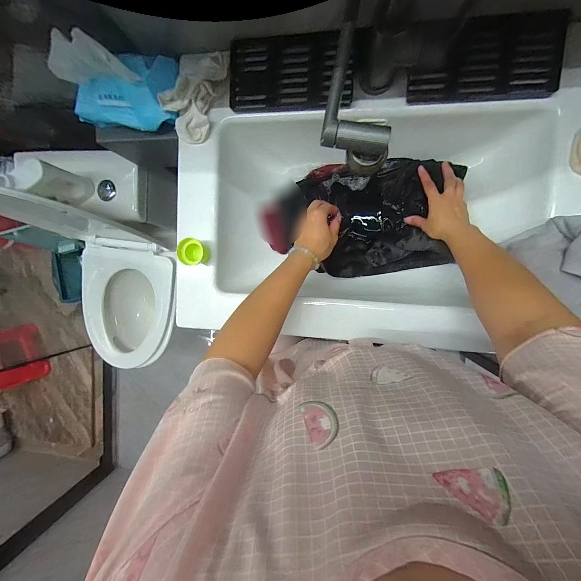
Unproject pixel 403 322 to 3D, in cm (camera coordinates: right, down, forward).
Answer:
(19.0, 5.5, 43.8)

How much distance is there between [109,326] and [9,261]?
1010mm

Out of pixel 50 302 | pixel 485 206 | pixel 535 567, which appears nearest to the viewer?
pixel 535 567

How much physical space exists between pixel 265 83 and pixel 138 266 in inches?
31.37

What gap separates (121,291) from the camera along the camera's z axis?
3.417ft

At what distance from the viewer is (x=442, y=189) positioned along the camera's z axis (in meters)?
0.47

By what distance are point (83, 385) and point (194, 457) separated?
1.75m

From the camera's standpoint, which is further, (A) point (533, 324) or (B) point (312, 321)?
(B) point (312, 321)

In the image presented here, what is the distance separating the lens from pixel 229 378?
27.9 cm

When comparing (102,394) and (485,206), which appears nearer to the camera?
(485,206)

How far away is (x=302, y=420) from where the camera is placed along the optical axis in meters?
0.21

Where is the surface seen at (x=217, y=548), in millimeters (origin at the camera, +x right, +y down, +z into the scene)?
(-41, 146, 147)

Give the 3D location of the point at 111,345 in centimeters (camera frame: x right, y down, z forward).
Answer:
(-71.4, 21.9, 103.6)

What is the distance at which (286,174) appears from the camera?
22.58 inches

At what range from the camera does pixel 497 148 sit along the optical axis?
458 mm

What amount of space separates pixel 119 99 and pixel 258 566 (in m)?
0.65

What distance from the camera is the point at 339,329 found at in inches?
18.36

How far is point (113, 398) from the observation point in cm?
144.7

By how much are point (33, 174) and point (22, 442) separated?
1624mm

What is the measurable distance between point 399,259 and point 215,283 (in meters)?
0.37

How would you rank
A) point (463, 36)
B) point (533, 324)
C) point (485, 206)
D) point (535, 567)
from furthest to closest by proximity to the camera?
point (485, 206) → point (463, 36) → point (533, 324) → point (535, 567)

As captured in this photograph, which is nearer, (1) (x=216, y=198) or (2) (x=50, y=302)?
(1) (x=216, y=198)

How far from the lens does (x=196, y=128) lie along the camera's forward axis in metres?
0.46
